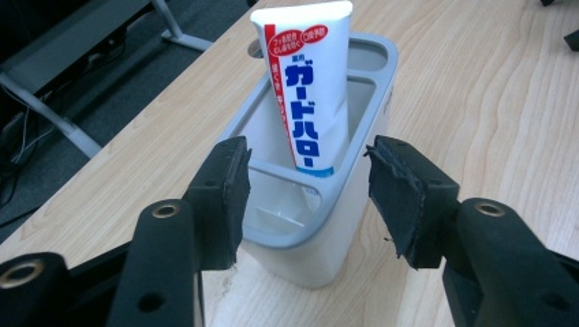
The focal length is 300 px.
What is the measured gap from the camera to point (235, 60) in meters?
0.406

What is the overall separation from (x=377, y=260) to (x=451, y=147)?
0.406 feet

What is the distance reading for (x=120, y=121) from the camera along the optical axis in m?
1.426

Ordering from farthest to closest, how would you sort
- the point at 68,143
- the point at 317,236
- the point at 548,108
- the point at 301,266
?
the point at 68,143 > the point at 548,108 > the point at 301,266 > the point at 317,236

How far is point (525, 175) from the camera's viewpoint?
235mm

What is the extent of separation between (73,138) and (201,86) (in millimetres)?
1375

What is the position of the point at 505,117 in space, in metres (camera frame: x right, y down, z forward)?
(0.198, -0.041, 0.267)

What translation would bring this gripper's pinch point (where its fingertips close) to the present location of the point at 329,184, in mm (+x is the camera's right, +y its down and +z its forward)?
(9, 4, 29)

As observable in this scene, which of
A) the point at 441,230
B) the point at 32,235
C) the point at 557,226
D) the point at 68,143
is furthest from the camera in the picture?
the point at 68,143

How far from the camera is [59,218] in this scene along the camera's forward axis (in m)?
0.314

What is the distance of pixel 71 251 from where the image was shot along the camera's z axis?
0.288 m

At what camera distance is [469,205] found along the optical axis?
7.3 cm

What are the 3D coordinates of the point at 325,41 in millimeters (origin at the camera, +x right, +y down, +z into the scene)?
(18, -57, 138)

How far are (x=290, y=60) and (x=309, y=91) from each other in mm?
18

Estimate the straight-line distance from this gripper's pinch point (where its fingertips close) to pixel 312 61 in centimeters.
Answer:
6.4

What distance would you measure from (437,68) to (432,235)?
11.57 inches

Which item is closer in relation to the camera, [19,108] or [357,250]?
[357,250]

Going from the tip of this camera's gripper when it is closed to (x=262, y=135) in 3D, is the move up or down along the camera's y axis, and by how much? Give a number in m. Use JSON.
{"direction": "up", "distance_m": 0.025}

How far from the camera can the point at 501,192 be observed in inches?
9.10

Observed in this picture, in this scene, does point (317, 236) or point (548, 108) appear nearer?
point (317, 236)

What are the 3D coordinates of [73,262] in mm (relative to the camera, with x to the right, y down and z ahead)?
(-206, 95, 280)

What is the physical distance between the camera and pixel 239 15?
172.6cm

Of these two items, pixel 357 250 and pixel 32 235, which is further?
pixel 32 235

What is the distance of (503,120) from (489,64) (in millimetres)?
77

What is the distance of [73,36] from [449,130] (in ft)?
5.209

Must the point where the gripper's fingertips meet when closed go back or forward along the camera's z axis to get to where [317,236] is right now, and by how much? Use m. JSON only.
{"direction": "forward", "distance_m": 0.019}

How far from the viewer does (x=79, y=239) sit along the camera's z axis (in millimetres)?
294
